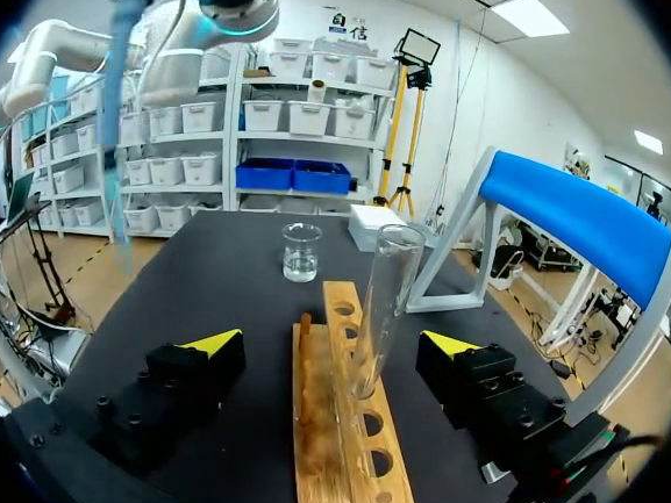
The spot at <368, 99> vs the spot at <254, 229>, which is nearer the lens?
The spot at <254, 229>
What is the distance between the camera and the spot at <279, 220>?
0.64m
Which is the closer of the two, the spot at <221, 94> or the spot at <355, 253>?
The spot at <355, 253>
